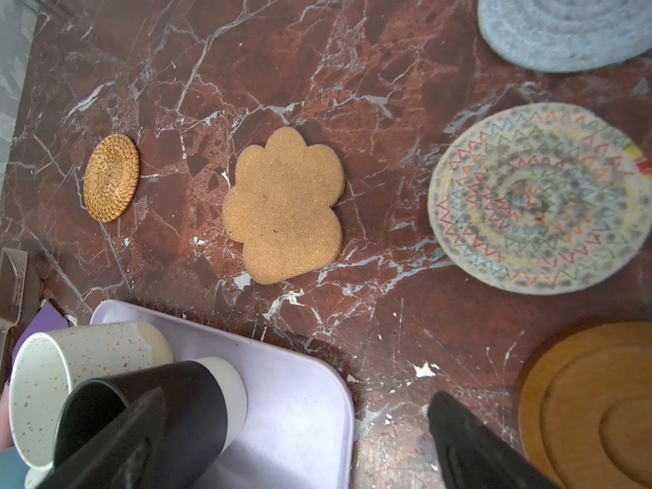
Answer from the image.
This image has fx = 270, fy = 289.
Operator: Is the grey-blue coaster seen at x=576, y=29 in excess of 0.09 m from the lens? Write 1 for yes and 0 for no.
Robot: 1
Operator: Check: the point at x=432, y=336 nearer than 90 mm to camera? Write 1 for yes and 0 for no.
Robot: 0
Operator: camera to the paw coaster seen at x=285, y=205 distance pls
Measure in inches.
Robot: 9.1 in
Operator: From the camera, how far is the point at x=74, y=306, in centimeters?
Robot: 32.2 cm
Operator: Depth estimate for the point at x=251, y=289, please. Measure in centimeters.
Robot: 24.1 cm
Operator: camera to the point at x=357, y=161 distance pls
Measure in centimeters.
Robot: 22.3 cm
